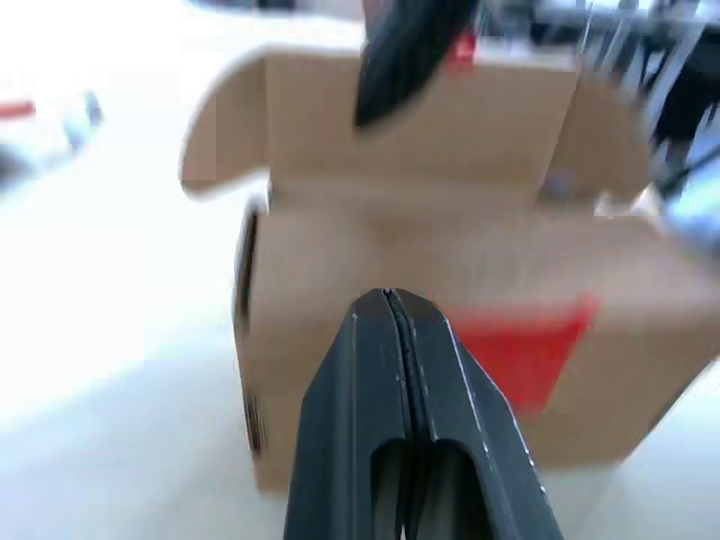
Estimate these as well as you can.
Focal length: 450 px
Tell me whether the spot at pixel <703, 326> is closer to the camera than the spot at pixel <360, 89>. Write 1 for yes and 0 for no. 1
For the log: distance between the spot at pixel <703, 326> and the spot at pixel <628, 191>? Around 3.4 in.
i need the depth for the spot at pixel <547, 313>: Around 4.3 in.
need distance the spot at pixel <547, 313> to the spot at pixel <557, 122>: Around 4.1 in.
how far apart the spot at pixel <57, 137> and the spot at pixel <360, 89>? Around 10.7 in.
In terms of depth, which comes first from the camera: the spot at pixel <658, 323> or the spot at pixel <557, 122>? The spot at pixel <658, 323>.
